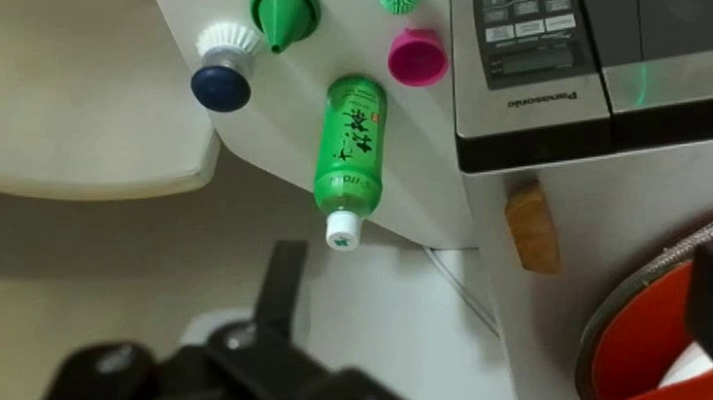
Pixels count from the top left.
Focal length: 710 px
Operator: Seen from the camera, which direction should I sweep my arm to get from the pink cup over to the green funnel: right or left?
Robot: left
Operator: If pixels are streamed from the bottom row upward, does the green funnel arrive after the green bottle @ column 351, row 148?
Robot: yes
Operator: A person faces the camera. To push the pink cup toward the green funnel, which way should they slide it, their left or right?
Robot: right
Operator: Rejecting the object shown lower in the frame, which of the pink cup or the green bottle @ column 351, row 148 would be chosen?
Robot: the pink cup
